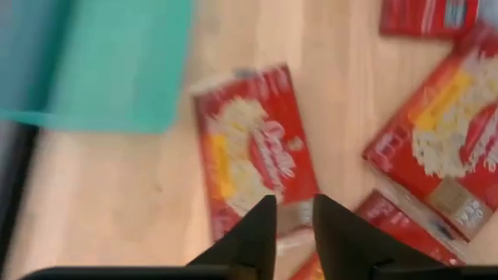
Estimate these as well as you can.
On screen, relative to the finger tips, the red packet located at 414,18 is higher.
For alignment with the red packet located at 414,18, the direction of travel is right.
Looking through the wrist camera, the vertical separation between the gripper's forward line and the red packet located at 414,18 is 4 in up.
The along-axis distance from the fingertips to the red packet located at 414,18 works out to 7 in.
